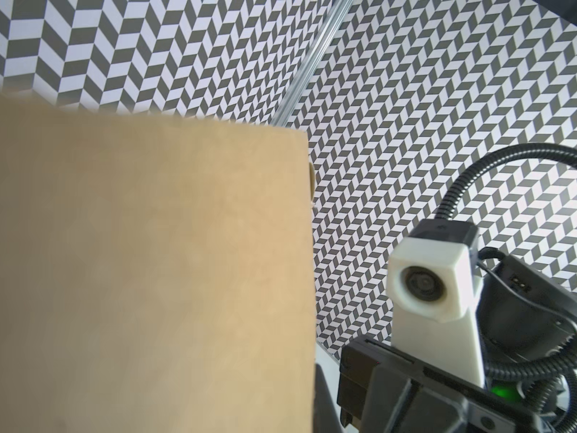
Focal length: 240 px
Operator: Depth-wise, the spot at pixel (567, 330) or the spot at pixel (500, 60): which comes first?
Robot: spot at pixel (567, 330)
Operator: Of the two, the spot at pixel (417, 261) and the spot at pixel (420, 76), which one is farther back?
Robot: spot at pixel (420, 76)
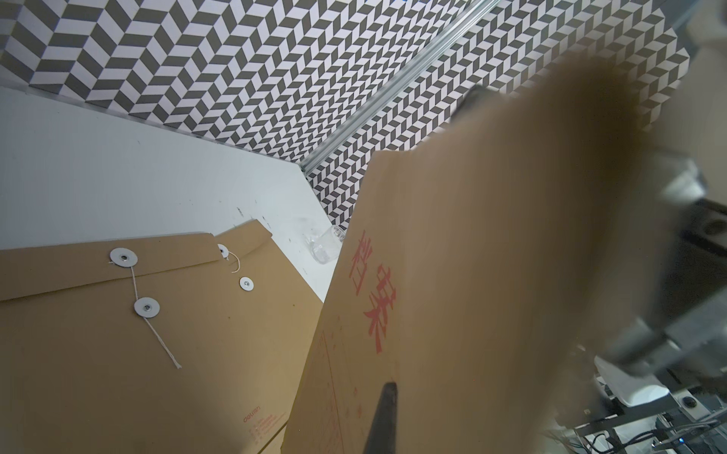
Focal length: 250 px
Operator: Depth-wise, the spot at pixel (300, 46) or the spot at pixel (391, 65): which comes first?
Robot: spot at pixel (300, 46)
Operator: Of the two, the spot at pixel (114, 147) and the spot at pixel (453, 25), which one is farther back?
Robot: spot at pixel (453, 25)
